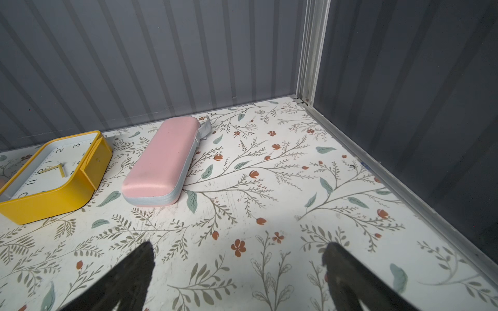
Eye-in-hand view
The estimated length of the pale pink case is 17.2 centimeters.
